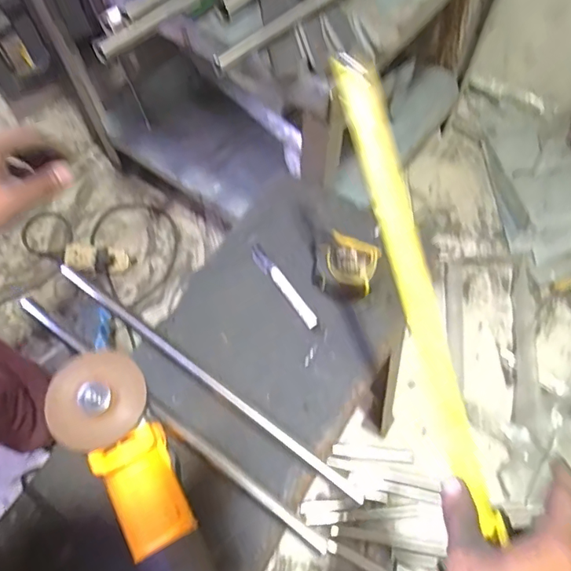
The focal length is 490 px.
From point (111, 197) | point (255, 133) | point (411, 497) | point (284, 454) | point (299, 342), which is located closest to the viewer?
point (284, 454)

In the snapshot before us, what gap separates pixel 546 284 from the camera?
1008 millimetres

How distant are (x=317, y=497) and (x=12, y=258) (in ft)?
2.75

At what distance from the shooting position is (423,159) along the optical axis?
1158 mm

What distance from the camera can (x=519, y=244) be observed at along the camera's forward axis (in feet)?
3.46

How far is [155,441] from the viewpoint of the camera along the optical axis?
459mm

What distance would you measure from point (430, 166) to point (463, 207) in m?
0.13

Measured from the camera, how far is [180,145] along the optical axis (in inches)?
40.89

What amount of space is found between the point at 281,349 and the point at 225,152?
58.7 cm

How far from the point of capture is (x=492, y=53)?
1157mm

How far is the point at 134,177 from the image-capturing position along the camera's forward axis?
118.5 centimetres

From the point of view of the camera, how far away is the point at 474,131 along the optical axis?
4.052 ft

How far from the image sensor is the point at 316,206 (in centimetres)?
64.4

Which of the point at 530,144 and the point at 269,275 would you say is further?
the point at 530,144

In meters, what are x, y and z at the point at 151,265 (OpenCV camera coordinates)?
(-0.295, -0.043, 1.074)

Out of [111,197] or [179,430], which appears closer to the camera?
[179,430]

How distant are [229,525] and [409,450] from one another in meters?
0.51

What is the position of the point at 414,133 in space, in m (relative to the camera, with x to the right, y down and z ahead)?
(0.278, -0.329, 1.051)

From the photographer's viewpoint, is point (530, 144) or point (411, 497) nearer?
point (411, 497)

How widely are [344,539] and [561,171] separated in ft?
3.00

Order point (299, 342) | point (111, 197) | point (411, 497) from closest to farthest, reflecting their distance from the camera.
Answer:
point (299, 342)
point (411, 497)
point (111, 197)

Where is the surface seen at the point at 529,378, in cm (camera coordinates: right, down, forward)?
(45.8, 17.4, 91.4)

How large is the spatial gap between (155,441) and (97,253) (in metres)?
0.70
